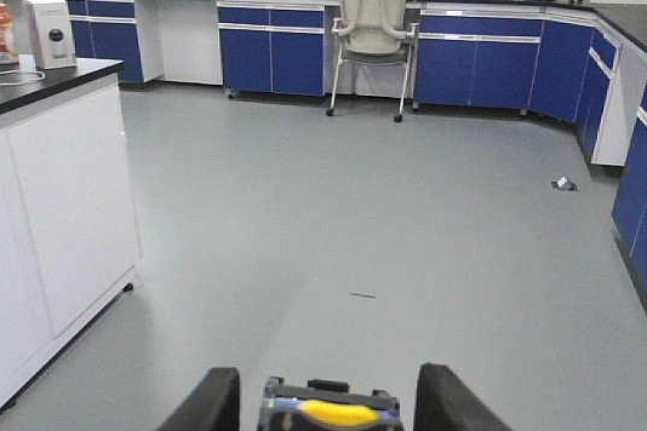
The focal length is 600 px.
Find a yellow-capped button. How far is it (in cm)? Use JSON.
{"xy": [341, 414], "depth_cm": 11.0}
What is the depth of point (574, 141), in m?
3.78
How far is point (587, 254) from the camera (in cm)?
241.5
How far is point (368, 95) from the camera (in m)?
4.70
